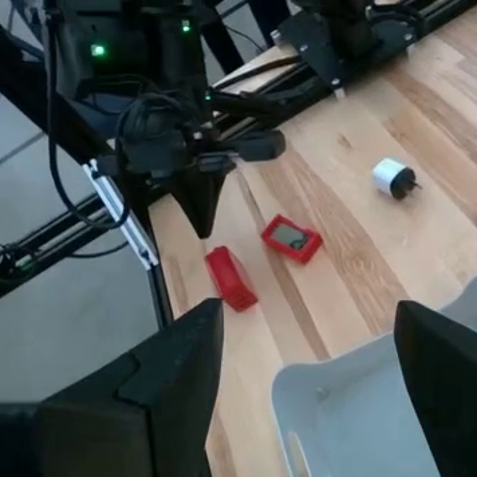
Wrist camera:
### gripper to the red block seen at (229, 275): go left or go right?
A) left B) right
A

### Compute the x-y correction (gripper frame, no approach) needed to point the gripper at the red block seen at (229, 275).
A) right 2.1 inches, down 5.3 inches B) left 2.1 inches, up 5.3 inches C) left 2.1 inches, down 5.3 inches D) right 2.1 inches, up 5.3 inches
C

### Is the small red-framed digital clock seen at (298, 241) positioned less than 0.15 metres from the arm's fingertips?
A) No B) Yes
A

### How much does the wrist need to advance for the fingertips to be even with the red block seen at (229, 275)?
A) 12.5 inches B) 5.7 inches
A

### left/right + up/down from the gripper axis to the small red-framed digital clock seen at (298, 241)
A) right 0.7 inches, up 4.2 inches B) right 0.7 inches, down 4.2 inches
B

